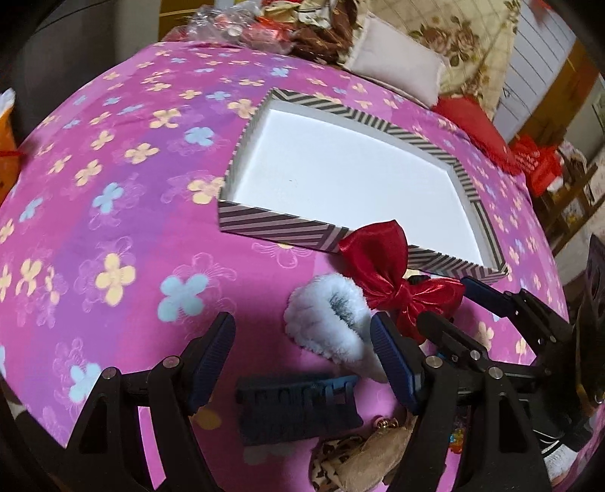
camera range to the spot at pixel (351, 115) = 28.7 cm
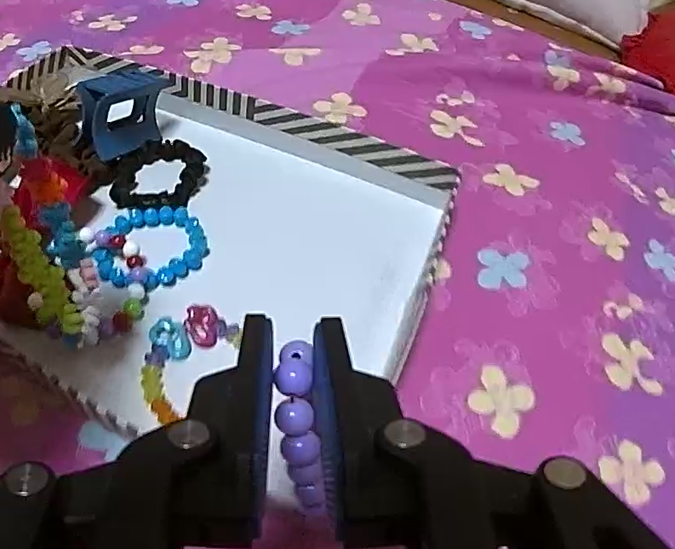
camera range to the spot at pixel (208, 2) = 50.9 cm
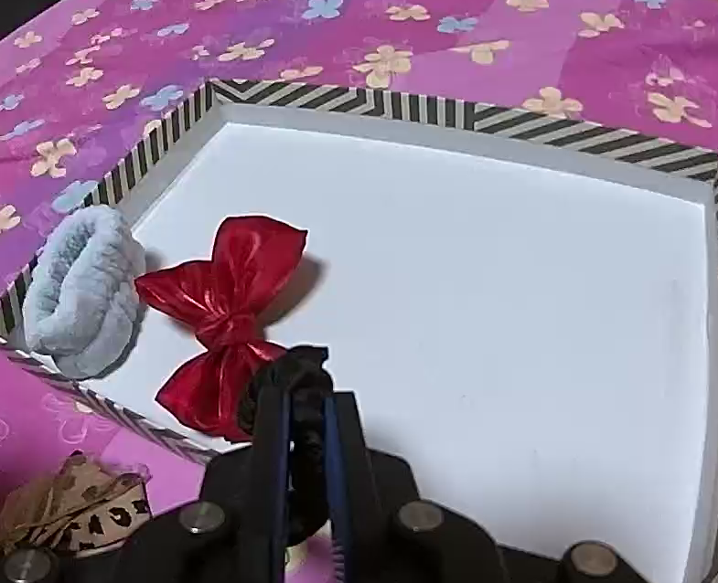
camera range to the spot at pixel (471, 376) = 23.0 cm
